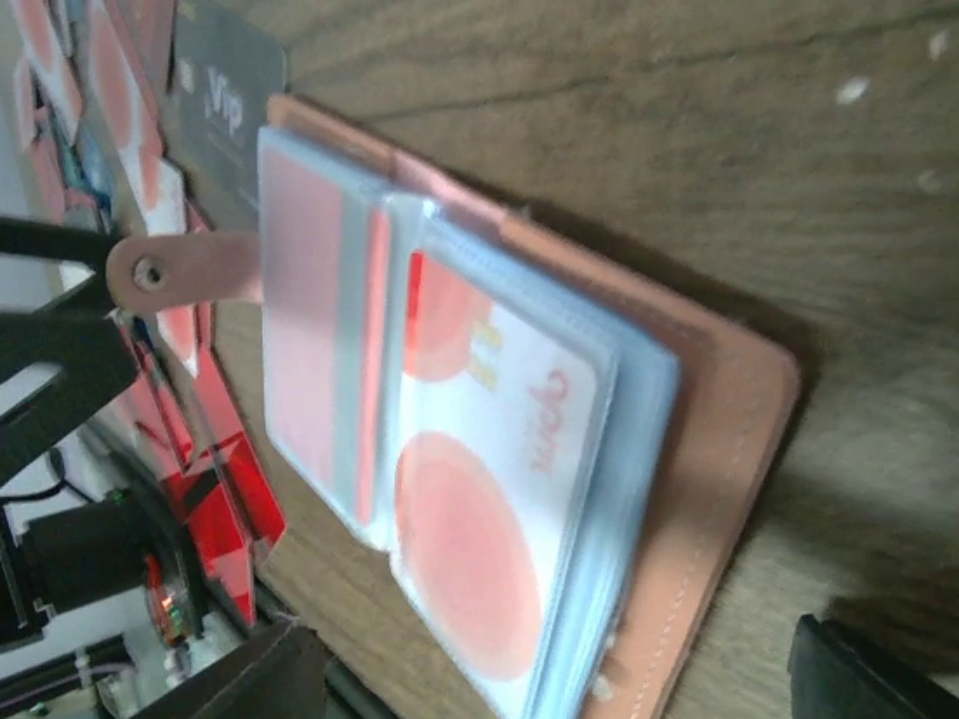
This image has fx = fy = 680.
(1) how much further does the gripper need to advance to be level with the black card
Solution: Approximately 6.0 inches.
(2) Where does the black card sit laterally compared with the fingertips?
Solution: Left 3.9 inches.
